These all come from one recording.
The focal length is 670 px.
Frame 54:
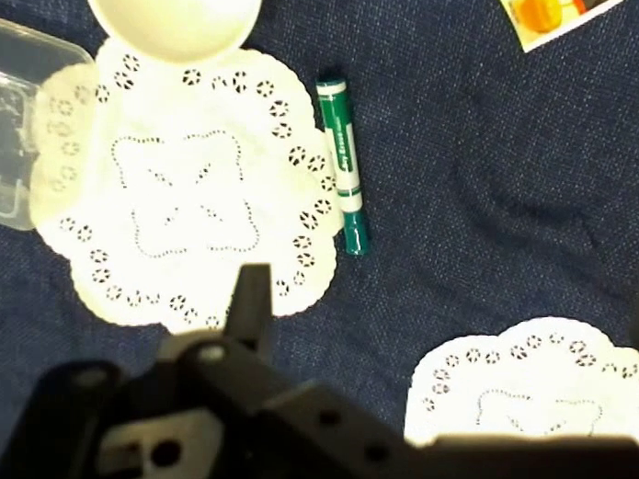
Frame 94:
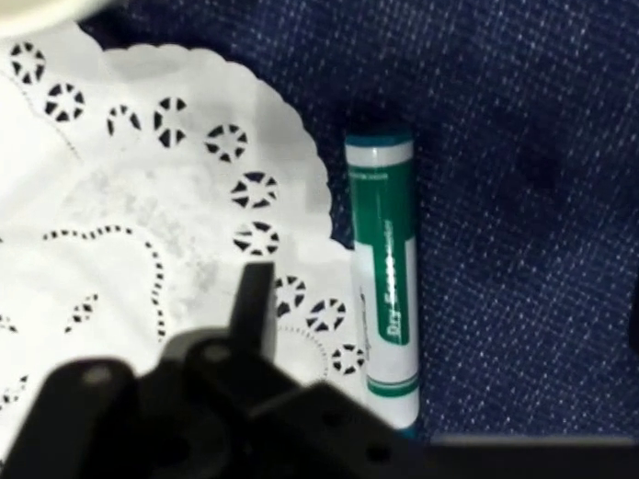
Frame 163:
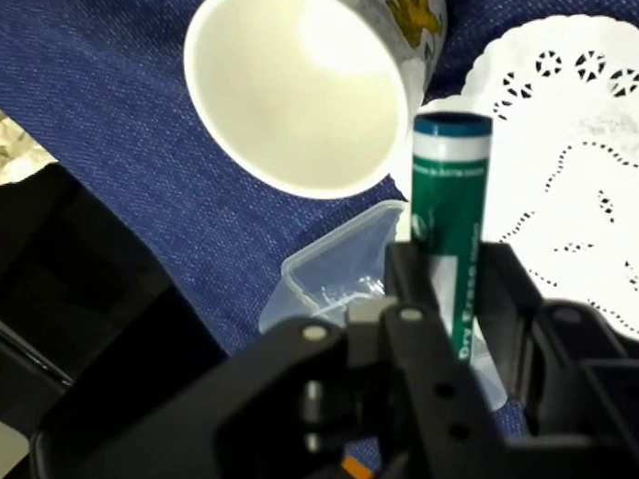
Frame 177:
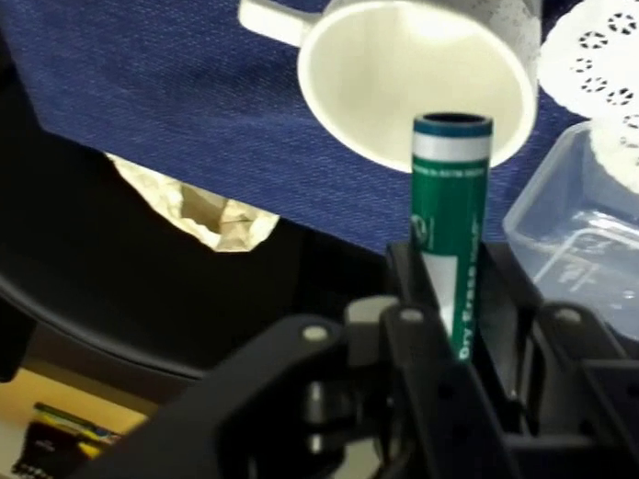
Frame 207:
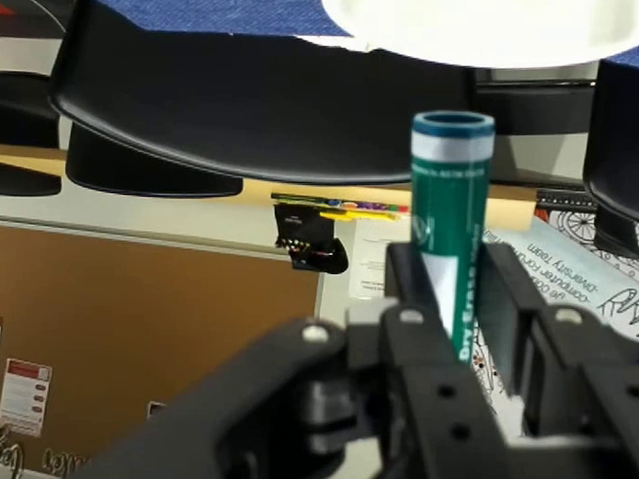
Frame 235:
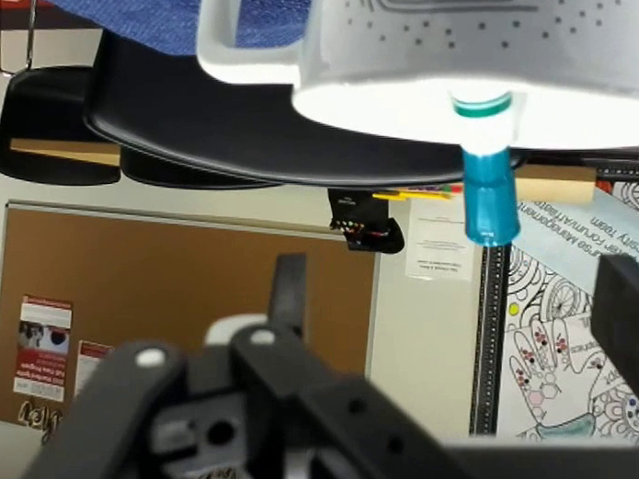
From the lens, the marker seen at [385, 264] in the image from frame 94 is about 19.8 centimeters away.
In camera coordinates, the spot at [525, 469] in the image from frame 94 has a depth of 9.2 centimeters.
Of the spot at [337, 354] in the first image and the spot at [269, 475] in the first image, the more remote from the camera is the spot at [337, 354] in the first image.
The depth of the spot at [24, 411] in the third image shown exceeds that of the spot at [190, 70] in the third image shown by 152.8 centimeters.
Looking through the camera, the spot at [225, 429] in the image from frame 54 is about 10.8 centimeters away.
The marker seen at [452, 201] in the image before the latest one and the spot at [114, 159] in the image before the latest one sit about 144.5 centimeters from each other.
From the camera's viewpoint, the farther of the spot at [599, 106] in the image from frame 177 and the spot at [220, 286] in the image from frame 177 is the spot at [220, 286] in the image from frame 177.
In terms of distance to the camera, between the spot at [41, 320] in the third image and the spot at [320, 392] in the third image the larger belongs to the spot at [41, 320] in the third image.
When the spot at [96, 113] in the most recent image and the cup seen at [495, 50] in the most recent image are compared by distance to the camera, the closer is the cup seen at [495, 50] in the most recent image.
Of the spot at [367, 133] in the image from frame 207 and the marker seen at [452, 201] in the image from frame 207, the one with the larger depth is the spot at [367, 133] in the image from frame 207.
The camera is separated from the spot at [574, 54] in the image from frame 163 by 28.5 centimeters.
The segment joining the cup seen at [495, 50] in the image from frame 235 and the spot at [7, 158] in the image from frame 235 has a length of 234.3 centimeters.
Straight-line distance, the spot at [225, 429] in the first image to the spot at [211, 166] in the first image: 39.5 centimeters.
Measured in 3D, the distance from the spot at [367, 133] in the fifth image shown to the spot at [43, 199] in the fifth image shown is 229.8 centimeters.
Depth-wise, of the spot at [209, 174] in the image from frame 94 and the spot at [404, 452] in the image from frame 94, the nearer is the spot at [404, 452] in the image from frame 94.
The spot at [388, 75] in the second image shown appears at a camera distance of 19.4 centimeters.
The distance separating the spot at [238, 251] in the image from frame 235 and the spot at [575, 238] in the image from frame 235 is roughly 124.3 centimeters.
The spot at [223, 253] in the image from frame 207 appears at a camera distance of 260.5 centimeters.
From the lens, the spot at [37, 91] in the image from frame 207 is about 220.8 centimeters away.
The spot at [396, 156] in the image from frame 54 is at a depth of 47.1 centimeters.
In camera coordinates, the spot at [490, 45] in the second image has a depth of 18.6 centimeters.
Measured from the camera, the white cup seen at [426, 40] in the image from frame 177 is 32.0 centimeters away.
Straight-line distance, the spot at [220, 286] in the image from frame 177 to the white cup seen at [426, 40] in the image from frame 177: 60.3 centimeters.
